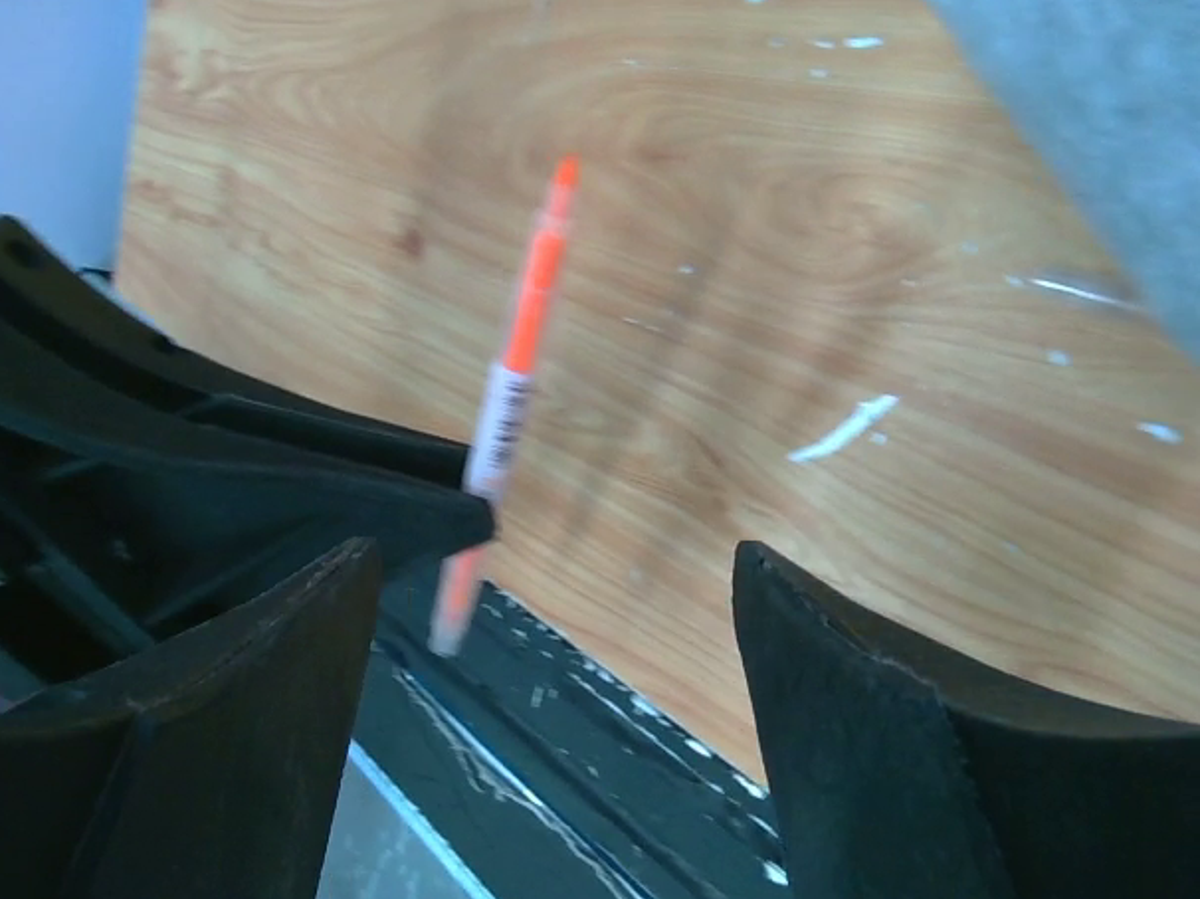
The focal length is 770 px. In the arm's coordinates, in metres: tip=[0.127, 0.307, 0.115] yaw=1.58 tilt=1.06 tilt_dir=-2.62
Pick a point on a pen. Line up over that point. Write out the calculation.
Pen: at (517, 363)
Where the gripper would land: (778, 522)
Offset right in the image ≈ -0.011 m
Offset up in the image ≈ 0.039 m
Image right, in the arm's axes = (cos(yaw), sin(yaw)) = (cos(1.58), sin(1.58)) = (-0.009, 1.000)
Image up, in the arm's axes = (-sin(yaw), cos(yaw)) = (-1.000, -0.009)
Move = offset right × image right + offset up × image up = -0.011 × (-0.009, 1.000) + 0.039 × (-1.000, -0.009) = (-0.039, -0.011) m
Target = tip + move = (0.127, 0.307) + (-0.039, -0.011) = (0.088, 0.296) m
Distance to move = √((-0.039)² + (-0.011)²) = 0.041 m
Lined up before moving (within 0.02 m)? 0.041 ≥ 0.02, so no
